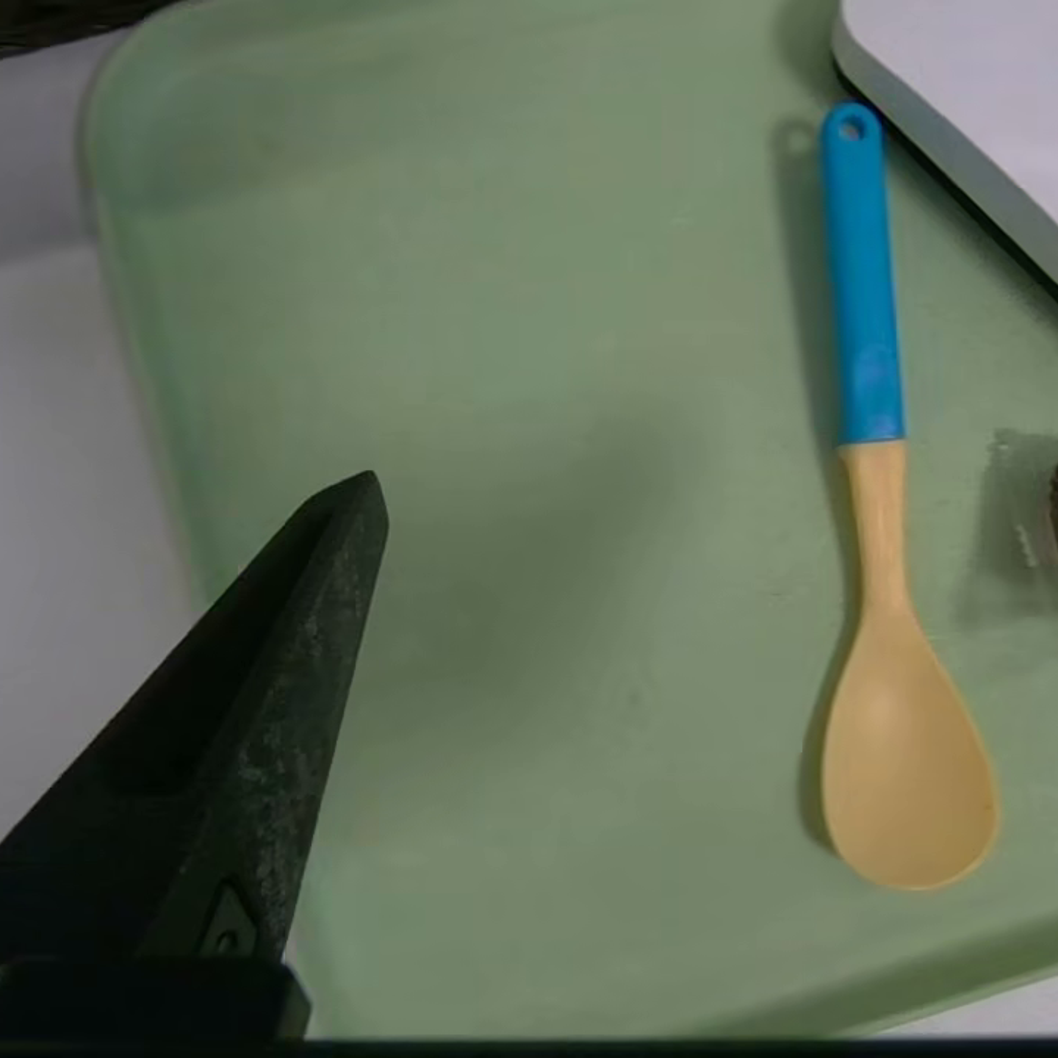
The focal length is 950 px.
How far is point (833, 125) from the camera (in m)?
0.215
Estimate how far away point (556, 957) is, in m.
0.222
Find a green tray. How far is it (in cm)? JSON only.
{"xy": [456, 203], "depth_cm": 22.7}
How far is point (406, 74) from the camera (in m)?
0.227
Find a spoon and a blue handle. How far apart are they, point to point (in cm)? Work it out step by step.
Spoon: pixel (913, 813), depth ≈ 22.6 cm
Blue handle: pixel (854, 134), depth ≈ 21.9 cm
Difference in the image plane ≈ 16.0 cm
Depth difference = 22.6 − 21.9 = 0.7 cm
Total distance = √(difference in the image plane² + depth difference²) = √(16.0² + 0.7²) = 16.0 cm
